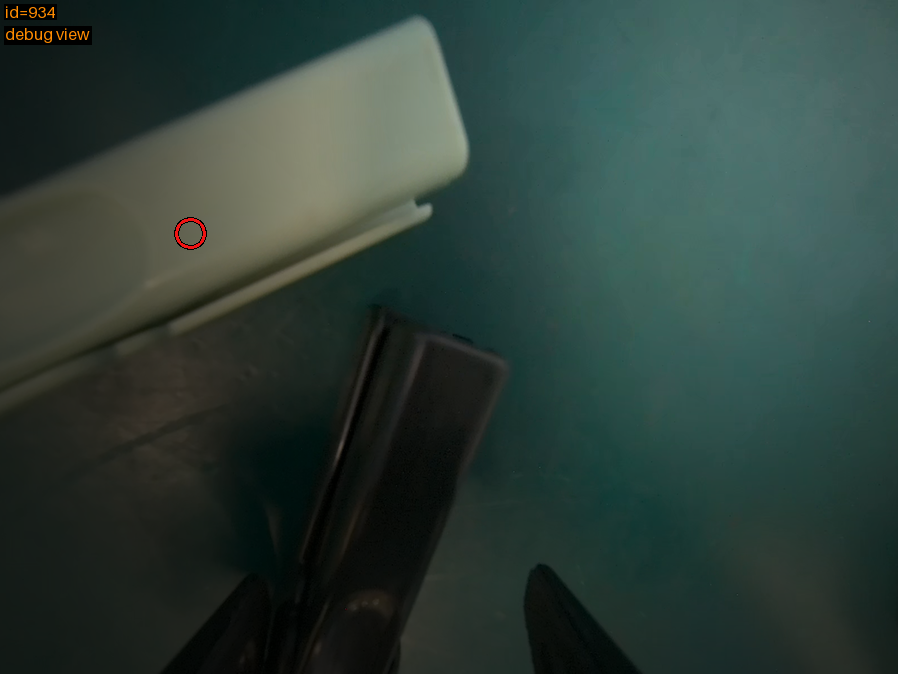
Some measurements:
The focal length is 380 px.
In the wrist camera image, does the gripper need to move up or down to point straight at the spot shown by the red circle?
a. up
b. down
a.
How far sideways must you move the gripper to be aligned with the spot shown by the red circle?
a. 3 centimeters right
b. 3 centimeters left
b.
